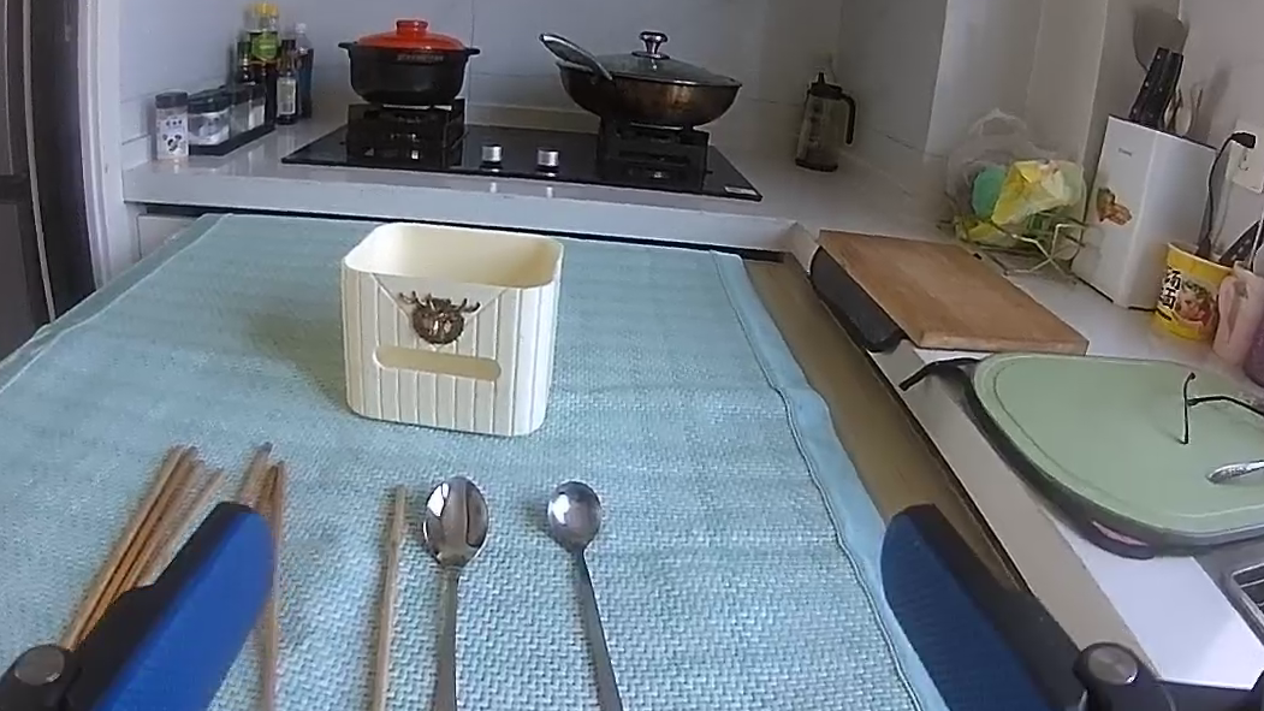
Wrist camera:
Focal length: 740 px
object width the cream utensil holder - 16.0 cm
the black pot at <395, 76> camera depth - 118.6 cm
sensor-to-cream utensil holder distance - 52.6 cm
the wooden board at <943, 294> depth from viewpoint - 71.7 cm
